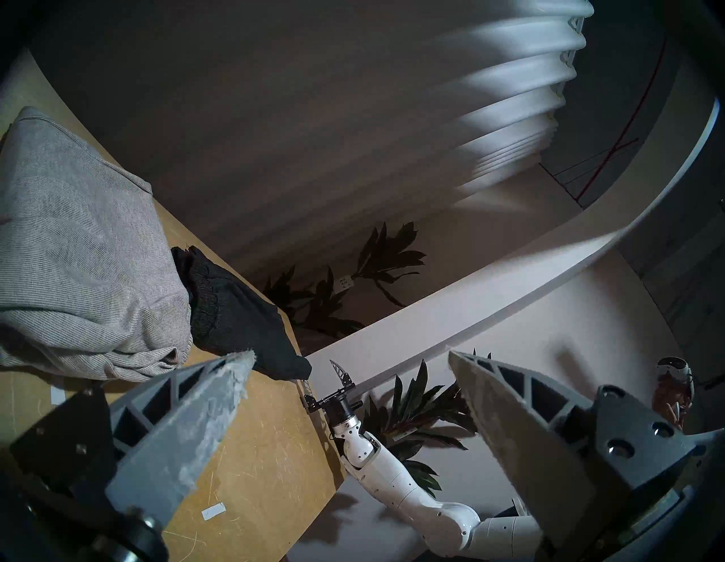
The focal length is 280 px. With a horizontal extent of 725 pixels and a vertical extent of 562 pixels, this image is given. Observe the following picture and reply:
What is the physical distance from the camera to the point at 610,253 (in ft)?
5.804

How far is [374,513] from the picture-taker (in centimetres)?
140.1

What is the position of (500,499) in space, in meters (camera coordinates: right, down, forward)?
(0.820, 1.252, 1.329)

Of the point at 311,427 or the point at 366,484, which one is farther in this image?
the point at 311,427

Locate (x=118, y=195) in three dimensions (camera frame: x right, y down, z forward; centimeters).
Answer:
(-26.5, -9.4, 26.8)

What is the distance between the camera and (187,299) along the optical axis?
0.289 metres

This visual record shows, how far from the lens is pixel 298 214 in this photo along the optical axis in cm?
137.8

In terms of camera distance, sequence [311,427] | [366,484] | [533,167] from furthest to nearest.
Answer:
[533,167] → [311,427] → [366,484]

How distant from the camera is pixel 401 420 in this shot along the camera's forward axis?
1.361 metres

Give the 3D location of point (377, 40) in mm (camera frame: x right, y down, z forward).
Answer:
(77, -830, 853)

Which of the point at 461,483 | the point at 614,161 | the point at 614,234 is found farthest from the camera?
the point at 614,161

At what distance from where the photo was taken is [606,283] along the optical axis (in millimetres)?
1693

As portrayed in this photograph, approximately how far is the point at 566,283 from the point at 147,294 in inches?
87.23

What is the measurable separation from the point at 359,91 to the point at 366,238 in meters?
0.958

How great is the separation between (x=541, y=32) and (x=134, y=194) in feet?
5.871

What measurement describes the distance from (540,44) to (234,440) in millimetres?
1935

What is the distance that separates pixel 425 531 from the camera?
1.585 feet

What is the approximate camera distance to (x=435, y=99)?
3.842 ft

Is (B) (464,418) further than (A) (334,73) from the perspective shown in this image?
Yes

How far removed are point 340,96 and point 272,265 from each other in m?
0.985

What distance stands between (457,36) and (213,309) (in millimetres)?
1316

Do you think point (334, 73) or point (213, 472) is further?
point (334, 73)

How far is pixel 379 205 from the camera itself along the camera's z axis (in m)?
1.617
